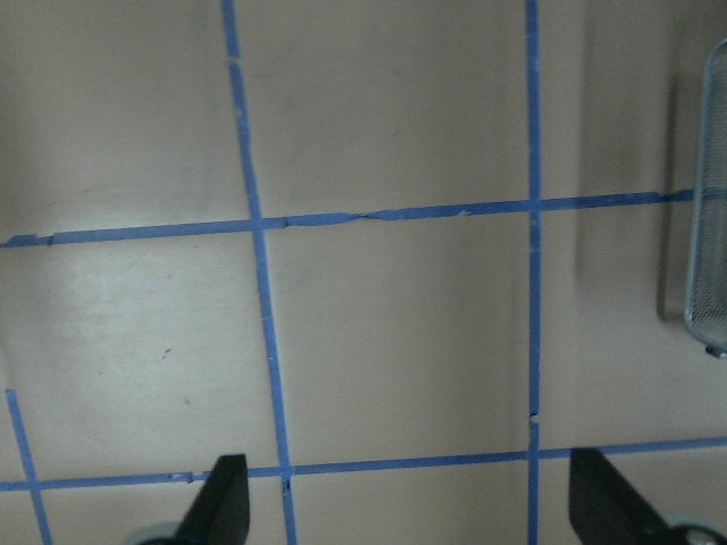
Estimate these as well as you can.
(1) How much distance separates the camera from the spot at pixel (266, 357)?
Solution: roughly 48.1 cm
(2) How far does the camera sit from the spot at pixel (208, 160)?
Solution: roughly 44.0 cm
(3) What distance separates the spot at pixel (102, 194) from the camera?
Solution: roughly 44.6 cm
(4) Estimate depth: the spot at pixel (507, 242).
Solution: roughly 45.8 cm
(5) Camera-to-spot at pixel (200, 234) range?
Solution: roughly 45.4 cm
